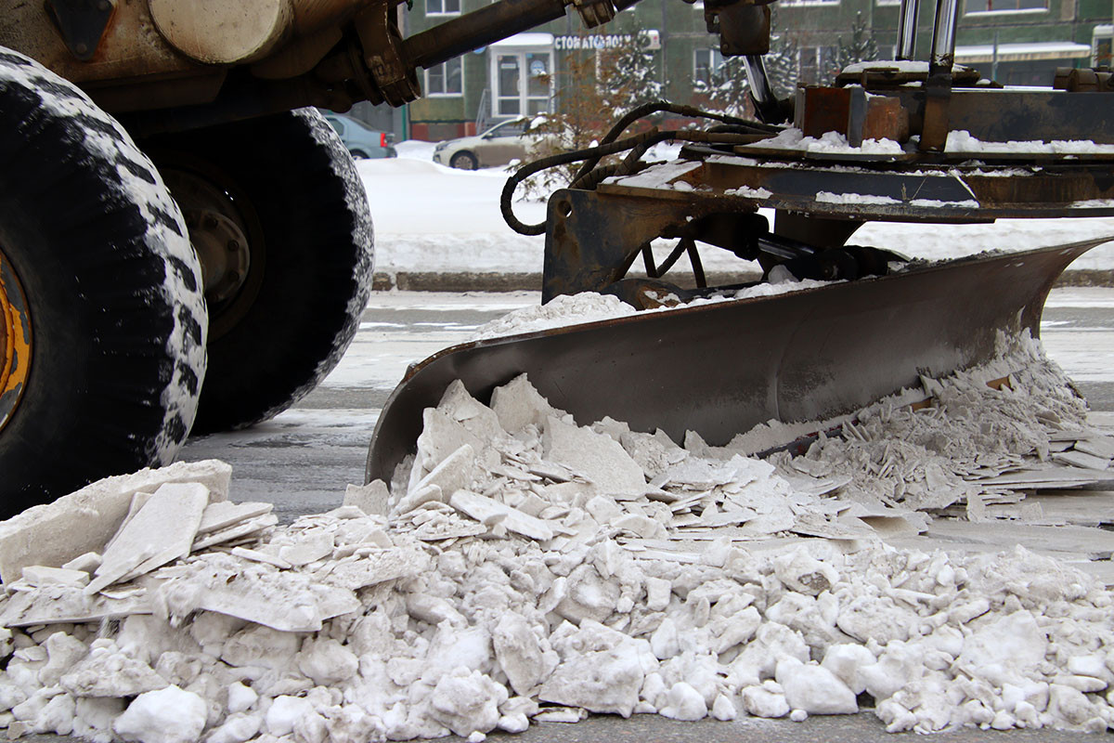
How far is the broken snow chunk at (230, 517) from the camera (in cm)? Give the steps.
Edge pixels: (197, 531), (272, 504)
Physical size: about 17.3 cm
Size in pixels = sqrt((272 - 197)^2 + (531 - 504)^2) = 80 px
Focal length: about 1140 px
Distance = focal length * physical size / size in pixels = 1140 * 17.3 / 80 = 246.5 cm
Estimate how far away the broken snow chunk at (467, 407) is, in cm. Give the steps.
Edge pixels: (444, 391), (504, 435)
Physical size: about 18.8 cm
Size in pixels = sqrt((504 - 444)^2 + (435 - 391)^2) = 74 px
Distance = focal length * physical size / size in pixels = 1140 * 18.8 / 74 = 289.6 cm
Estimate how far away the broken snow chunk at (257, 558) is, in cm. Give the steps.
Edge pixels: (231, 549), (292, 566)
Physical size: about 12.7 cm
Size in pixels = sqrt((292 - 231)^2 + (566 - 549)^2) = 63 px
Distance = focal length * physical size / size in pixels = 1140 * 12.7 / 63 = 229.8 cm
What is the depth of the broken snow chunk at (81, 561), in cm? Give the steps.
Edge pixels: (61, 567), (101, 556)
Physical size: about 8.6 cm
Size in pixels = sqrt((101 - 61)^2 + (567 - 556)^2) = 41 px
Distance = focal length * physical size / size in pixels = 1140 * 8.6 / 41 = 239.1 cm
